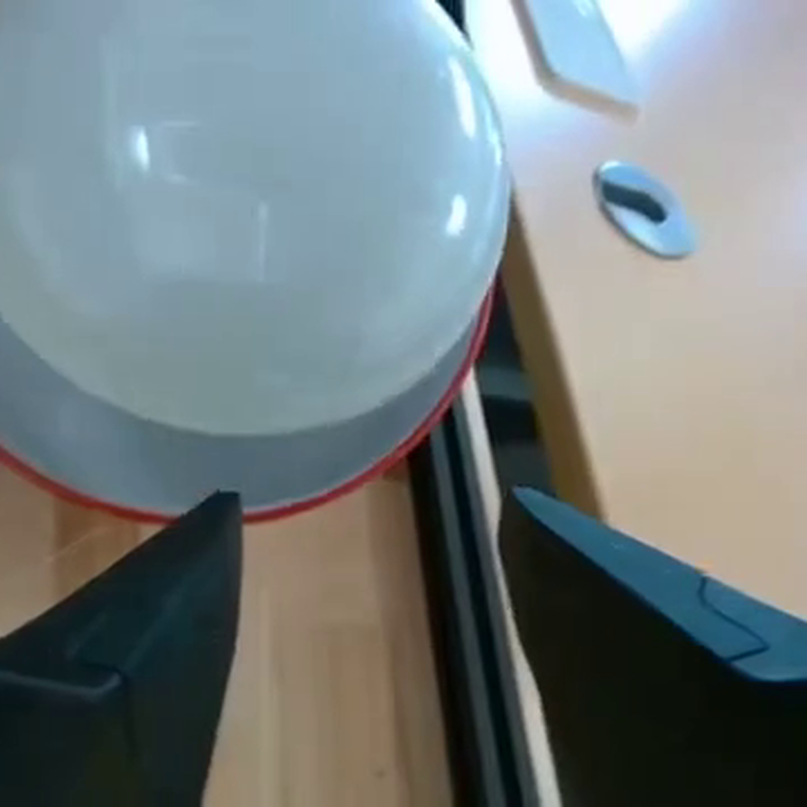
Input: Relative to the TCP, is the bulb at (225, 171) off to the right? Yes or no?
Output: No.
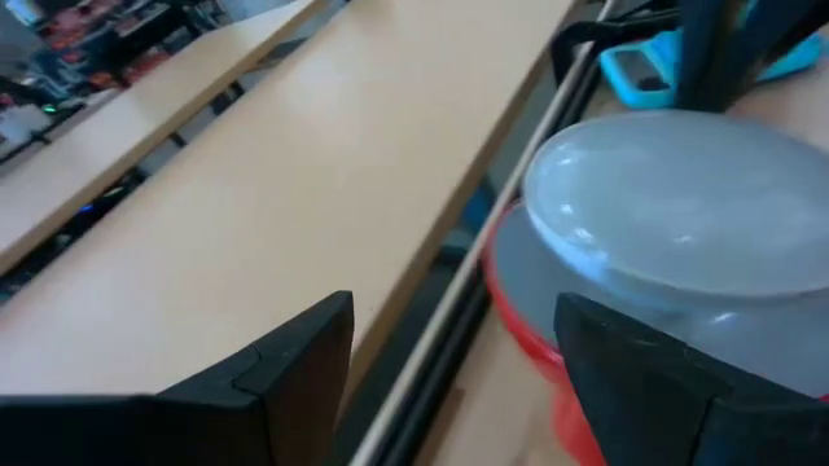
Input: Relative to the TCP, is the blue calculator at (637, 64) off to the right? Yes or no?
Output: Yes.
